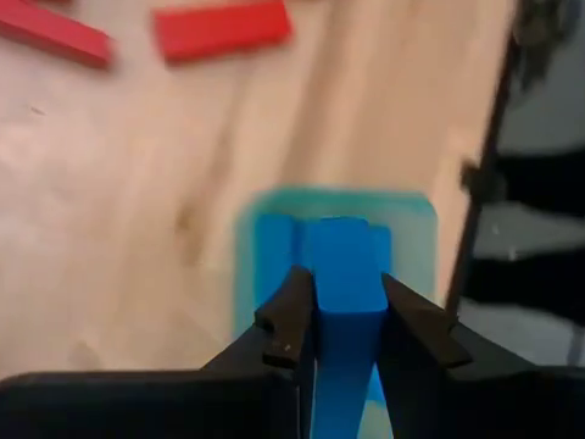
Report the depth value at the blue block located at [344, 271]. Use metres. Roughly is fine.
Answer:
The depth is 0.09 metres.
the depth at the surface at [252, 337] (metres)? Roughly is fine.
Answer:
The camera is 0.07 metres from the surface at [252, 337].
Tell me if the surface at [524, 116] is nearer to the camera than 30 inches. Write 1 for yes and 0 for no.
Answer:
0
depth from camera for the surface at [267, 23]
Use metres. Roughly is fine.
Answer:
Estimated at 0.27 metres.
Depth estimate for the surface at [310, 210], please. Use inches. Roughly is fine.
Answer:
Roughly 12 inches from the viewpoint.
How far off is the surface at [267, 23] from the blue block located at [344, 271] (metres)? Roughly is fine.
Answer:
I get 0.23 metres.
